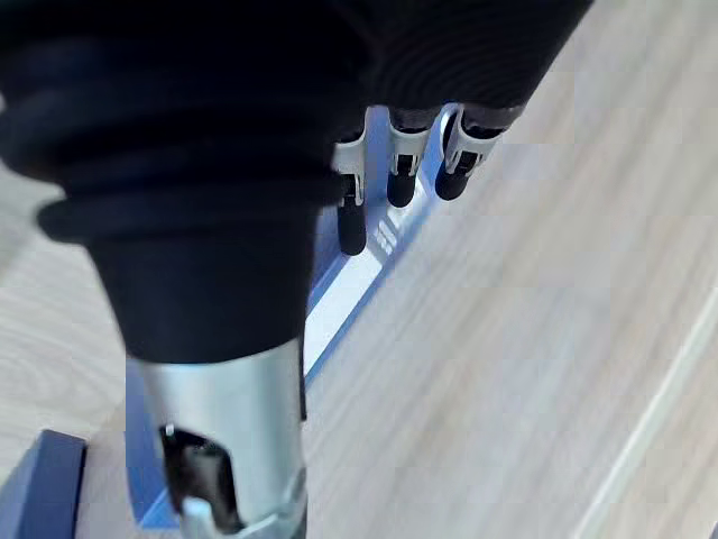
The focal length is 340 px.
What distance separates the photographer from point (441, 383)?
6.14 inches

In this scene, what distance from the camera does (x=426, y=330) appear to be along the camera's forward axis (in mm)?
176

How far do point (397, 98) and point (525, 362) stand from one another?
0.375ft

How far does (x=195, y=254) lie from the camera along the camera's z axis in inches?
1.81

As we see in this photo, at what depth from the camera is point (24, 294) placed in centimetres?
30.0

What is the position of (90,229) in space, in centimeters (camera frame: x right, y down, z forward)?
(-3.6, -0.7, 4.6)

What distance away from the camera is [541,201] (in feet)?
0.546

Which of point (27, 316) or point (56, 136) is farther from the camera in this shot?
point (27, 316)

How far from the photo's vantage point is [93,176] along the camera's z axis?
0.043 metres

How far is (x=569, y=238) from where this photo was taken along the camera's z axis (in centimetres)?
14.8

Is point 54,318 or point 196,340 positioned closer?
point 196,340

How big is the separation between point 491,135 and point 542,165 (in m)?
0.087

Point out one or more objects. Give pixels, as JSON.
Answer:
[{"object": "folder", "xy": [347, 288]}]

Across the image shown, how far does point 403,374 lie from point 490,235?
0.086m

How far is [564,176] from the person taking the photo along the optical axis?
163mm

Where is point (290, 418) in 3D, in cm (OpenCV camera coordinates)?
(-1.1, 2.5, 6.1)

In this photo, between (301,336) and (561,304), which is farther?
(561,304)

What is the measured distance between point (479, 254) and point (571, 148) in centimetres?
6.8
